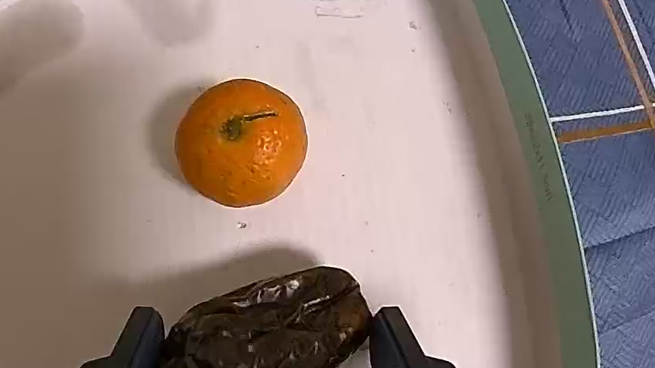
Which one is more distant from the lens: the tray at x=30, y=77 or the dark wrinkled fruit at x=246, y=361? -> The tray.
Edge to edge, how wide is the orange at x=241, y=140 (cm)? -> 3.4 centimeters.
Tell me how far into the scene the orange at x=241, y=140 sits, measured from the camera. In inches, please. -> 4.7 inches.
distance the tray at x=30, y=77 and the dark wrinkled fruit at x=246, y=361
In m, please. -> 0.137 meters.
